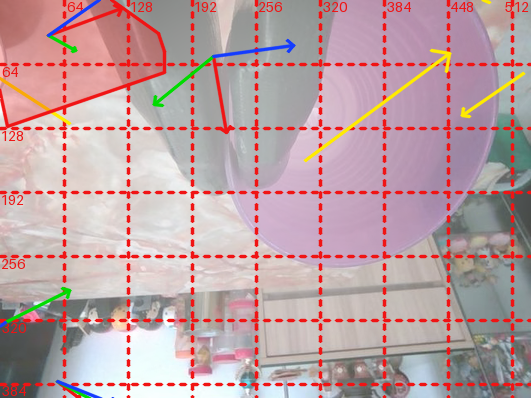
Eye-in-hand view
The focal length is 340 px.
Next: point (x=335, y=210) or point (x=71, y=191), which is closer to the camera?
Point (x=335, y=210)
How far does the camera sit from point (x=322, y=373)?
Around 1094 mm
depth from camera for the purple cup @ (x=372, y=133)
Around 146 mm
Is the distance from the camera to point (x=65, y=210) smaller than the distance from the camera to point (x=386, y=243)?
No
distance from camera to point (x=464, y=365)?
Around 1252 mm
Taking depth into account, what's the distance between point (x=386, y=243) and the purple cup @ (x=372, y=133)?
Around 52 mm
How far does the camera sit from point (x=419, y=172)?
Around 128 mm
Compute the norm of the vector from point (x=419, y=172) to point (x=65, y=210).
Around 498 mm
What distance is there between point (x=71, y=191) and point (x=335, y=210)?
Around 419 mm
